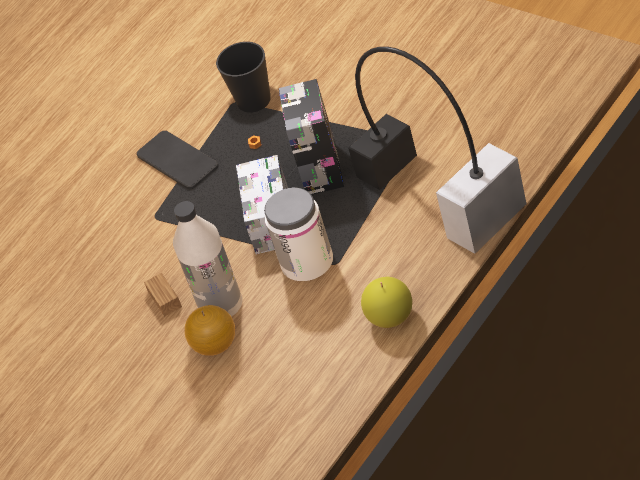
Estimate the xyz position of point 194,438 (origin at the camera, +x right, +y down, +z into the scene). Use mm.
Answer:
(-181, 286, 2850)

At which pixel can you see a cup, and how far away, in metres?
(245, 75), 3.203 metres

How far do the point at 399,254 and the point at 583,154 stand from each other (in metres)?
1.22

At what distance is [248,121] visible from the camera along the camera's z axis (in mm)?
3267

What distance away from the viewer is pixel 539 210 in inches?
159.48

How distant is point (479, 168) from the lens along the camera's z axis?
115.37 inches

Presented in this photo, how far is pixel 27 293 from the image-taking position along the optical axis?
3.11 metres

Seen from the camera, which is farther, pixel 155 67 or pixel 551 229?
pixel 155 67

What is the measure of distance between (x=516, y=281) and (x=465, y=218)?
29.5 centimetres

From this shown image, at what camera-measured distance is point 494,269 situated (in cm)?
397.1

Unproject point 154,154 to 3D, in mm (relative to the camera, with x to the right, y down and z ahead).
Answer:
(-272, -140, 3249)

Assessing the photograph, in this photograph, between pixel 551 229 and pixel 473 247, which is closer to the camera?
pixel 551 229

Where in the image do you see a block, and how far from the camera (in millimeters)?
(163, 294), 3016 millimeters

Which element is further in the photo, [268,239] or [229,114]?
[229,114]

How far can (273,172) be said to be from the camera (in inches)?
120.70

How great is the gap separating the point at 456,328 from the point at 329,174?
2.883ft

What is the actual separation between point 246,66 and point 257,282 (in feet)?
1.44

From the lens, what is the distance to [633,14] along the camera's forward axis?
437.8cm

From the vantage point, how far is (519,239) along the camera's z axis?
4.01 metres
